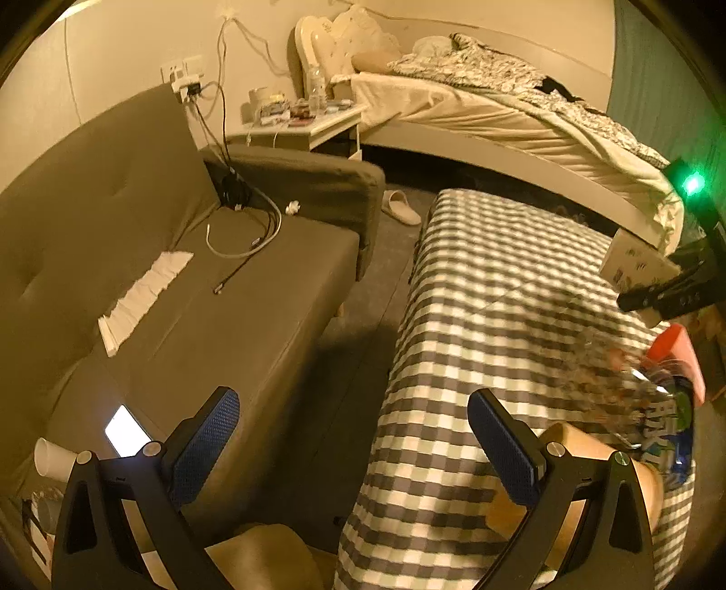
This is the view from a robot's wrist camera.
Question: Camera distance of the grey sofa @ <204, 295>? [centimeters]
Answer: 52.0

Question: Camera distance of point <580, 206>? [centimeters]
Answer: 103.0

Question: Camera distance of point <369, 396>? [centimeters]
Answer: 73.0

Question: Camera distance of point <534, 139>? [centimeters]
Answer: 83.4

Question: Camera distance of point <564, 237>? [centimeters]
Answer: 29.8

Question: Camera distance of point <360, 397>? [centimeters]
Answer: 72.8

